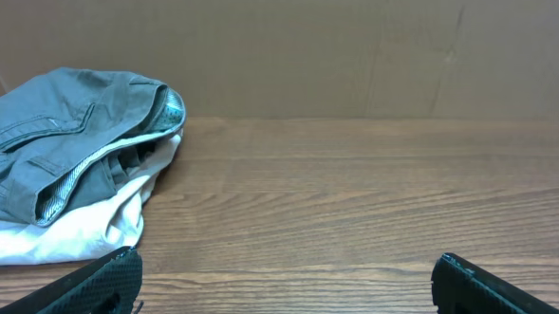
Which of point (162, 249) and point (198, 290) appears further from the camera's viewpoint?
point (162, 249)

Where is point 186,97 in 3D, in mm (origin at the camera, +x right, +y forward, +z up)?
(-176, 590, 113)

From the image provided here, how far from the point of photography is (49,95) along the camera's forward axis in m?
0.416

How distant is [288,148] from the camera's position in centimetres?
51.3

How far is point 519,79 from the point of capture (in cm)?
60.7

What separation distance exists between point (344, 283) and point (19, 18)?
620 millimetres

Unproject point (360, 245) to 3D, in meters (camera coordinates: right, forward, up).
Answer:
(0.087, 0.331, -0.095)

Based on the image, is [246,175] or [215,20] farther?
[215,20]

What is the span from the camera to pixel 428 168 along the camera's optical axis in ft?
1.540

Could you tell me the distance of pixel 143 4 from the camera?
0.496m

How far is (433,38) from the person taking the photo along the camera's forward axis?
1.811 feet

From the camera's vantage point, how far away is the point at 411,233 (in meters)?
0.346

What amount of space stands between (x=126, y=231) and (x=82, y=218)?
4.1 centimetres

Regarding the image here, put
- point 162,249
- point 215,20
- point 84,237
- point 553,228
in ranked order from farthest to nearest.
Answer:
point 215,20
point 553,228
point 162,249
point 84,237

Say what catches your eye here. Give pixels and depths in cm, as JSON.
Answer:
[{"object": "plain brown board wall", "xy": [364, 50], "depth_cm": 55.8}]

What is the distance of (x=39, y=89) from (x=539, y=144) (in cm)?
81.6

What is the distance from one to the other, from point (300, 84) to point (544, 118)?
55.7 cm

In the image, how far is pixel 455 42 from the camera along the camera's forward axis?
1.834ft
